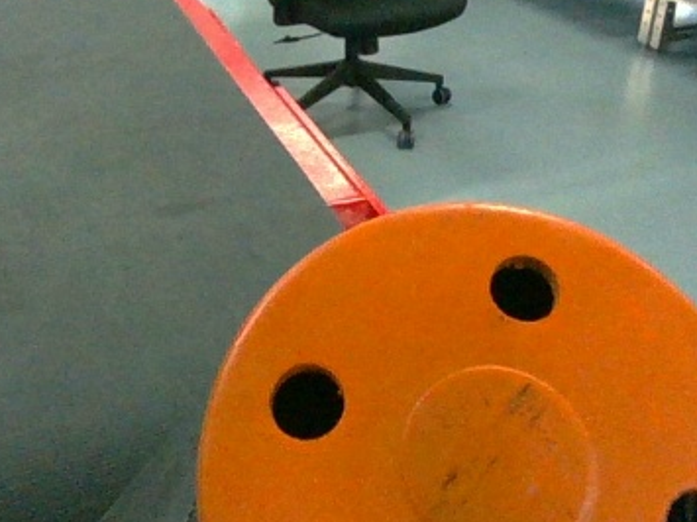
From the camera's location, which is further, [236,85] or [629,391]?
[236,85]

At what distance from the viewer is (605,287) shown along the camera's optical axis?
2.72 inches

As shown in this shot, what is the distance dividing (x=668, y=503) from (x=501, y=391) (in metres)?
0.02

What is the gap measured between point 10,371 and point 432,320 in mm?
398

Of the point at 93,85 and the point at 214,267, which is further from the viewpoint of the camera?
the point at 93,85

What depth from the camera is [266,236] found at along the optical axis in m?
0.53

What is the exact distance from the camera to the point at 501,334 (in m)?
0.07

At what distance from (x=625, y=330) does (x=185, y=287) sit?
43.2cm

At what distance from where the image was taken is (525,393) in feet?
0.23

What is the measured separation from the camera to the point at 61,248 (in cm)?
51.2

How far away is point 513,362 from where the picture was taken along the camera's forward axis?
0.07m

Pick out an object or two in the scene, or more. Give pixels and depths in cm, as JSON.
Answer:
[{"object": "orange cap", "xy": [499, 448], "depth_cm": 6.9}]

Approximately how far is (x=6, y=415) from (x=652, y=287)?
387 millimetres

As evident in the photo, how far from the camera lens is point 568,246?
69mm

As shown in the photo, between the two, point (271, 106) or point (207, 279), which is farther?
point (271, 106)

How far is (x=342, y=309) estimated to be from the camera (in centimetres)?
7.0

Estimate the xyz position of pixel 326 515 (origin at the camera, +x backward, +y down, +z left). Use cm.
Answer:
(-6.9, 2.2, 0.2)

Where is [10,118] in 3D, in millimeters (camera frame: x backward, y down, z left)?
(-681, -125, 297)
